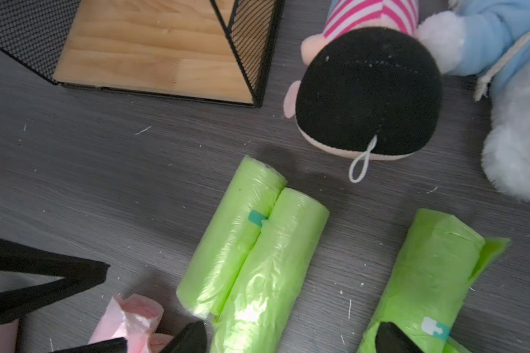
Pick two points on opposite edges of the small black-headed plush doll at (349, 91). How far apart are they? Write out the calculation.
True size ~ 12.2 cm
Endpoints: (288, 91), (441, 91)
Size in the image = 441 - 288 = 153 px
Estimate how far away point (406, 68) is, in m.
0.15
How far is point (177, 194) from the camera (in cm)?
26.4
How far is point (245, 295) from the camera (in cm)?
18.5
